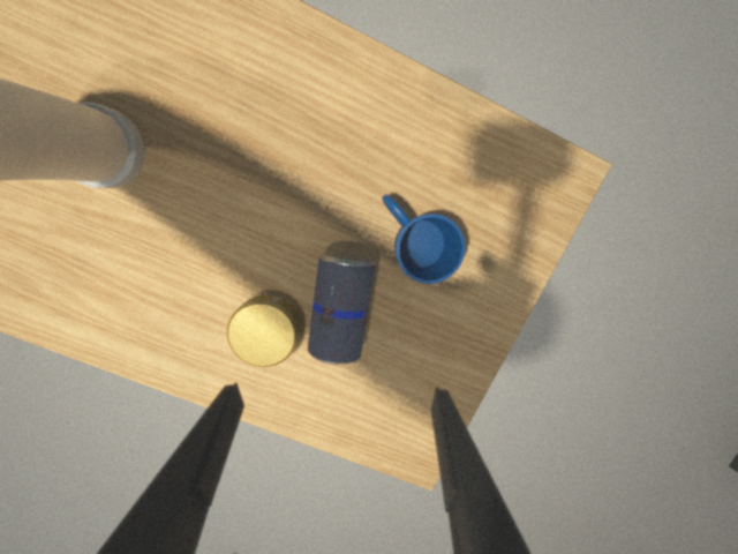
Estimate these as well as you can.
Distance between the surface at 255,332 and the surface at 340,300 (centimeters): 12 cm
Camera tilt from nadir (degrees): 11 deg
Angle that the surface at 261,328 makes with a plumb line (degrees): 90 deg
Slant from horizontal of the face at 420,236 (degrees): 0 deg
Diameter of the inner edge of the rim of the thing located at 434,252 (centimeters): 7 cm
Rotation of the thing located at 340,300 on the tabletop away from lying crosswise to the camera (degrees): 81 deg
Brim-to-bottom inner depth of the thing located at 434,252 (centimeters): 6 cm
